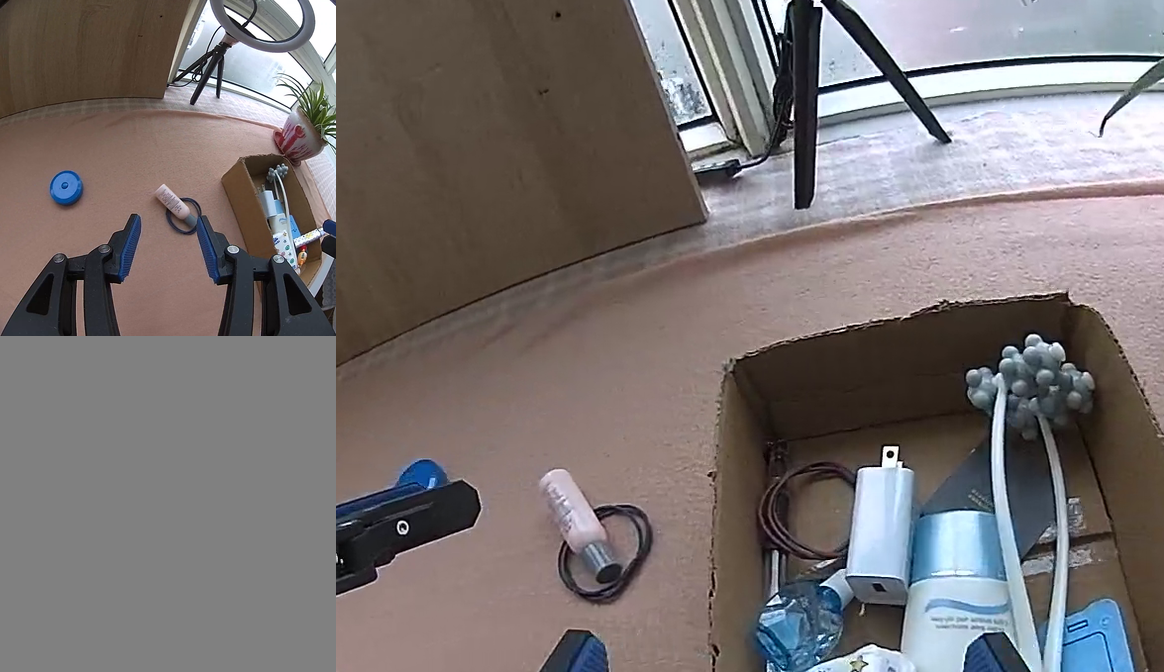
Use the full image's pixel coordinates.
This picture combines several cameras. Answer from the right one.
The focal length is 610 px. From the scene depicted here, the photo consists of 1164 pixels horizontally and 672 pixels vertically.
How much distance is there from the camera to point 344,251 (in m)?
0.504

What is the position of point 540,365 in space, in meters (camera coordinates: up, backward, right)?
(-0.016, -0.426, -0.151)

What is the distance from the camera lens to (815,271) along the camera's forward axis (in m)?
0.401

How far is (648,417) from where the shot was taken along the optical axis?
0.353 metres

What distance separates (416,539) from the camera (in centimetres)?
19.4

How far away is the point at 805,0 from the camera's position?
40.0 centimetres

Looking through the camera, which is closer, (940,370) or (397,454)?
(940,370)

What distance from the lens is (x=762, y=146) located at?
0.552 m

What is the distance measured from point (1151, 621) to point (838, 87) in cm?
52.7

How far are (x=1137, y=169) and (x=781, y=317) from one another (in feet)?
1.025

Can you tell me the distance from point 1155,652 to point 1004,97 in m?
0.508

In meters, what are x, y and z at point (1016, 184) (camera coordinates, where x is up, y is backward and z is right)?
(0.122, -0.421, 0.194)

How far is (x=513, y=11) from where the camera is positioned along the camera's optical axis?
1.296ft

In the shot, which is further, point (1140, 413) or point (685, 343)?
point (685, 343)

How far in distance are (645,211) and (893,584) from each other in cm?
37.0

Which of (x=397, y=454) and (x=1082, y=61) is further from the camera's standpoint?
(x=1082, y=61)

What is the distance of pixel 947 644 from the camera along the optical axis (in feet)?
0.594
